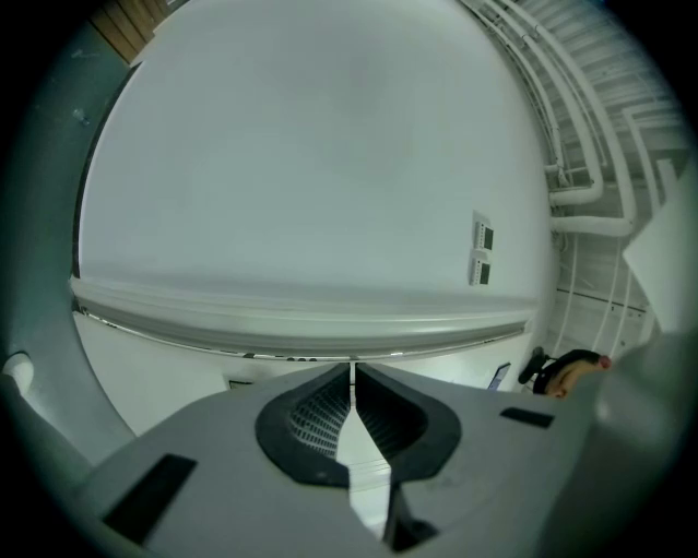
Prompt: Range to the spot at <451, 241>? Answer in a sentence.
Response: The spot at <451, 241> appears at a camera distance of 15.0 in.

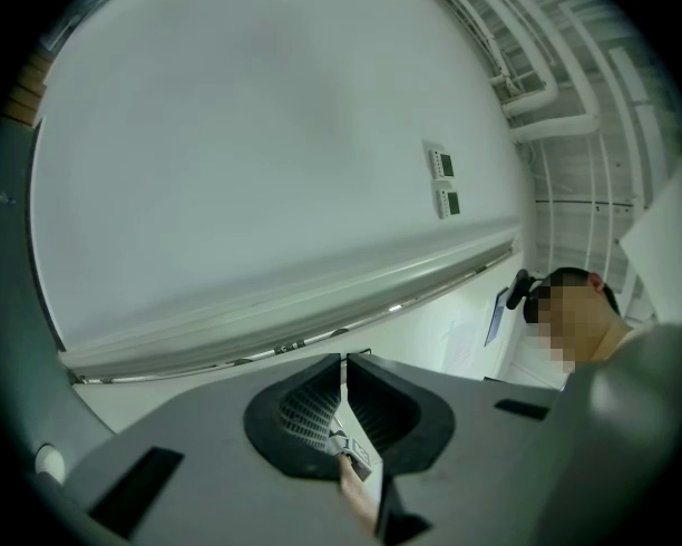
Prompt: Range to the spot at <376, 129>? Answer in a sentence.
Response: The spot at <376, 129> appears at a camera distance of 11.6 in.

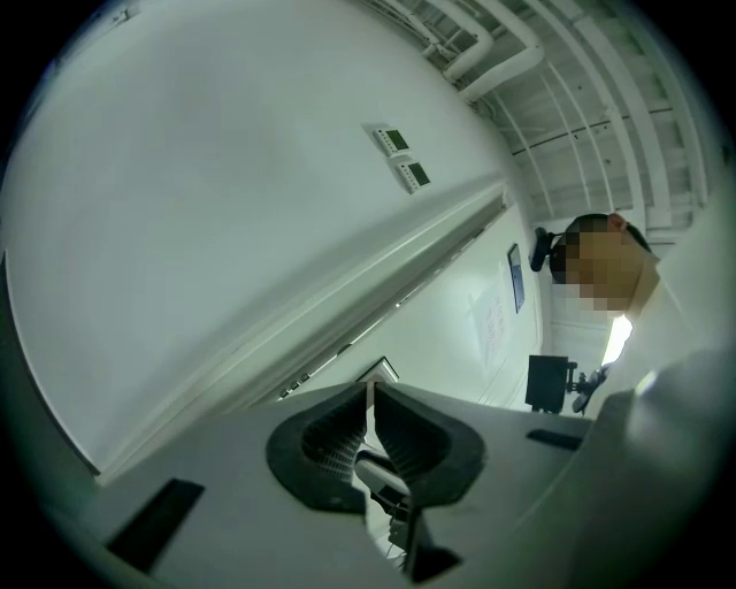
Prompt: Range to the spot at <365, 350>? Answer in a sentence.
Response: The spot at <365, 350> appears at a camera distance of 11.8 in.

